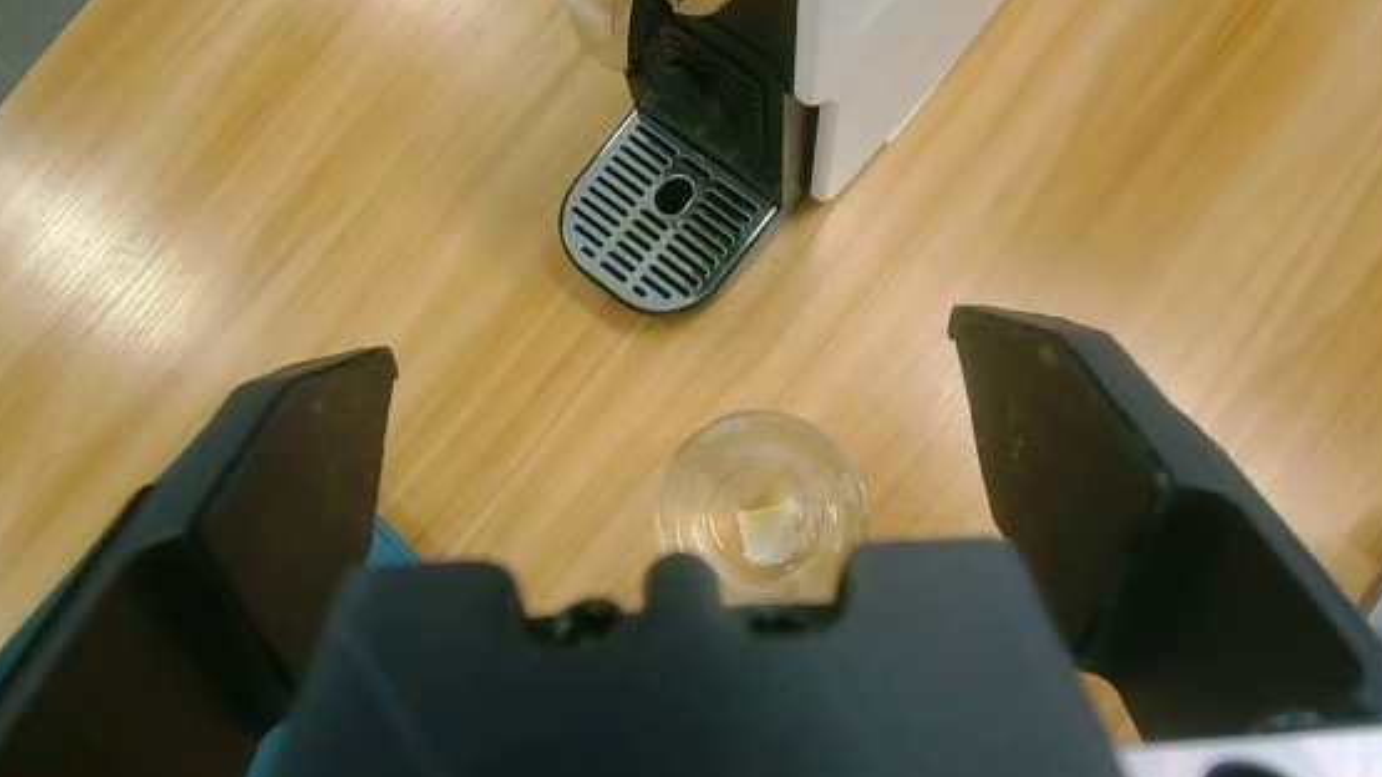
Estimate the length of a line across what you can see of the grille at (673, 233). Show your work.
Physical size ≈ 8.1 cm
Edges: (586, 171), (728, 273)
Apparent size = √((728 - 586)² + (273 - 171)²) = 175 px
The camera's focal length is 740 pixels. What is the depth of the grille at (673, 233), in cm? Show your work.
Depth = focal length × physical size / apparent size = 740 × 8.1 / 175 = 34.3 cm
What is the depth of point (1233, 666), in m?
0.071
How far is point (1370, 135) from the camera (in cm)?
32.1
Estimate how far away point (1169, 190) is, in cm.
32.9
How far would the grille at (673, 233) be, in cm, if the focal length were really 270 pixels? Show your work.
Depth = focal length × physical size / apparent size = 270 × 8.1 / 175 = 12.5 cm
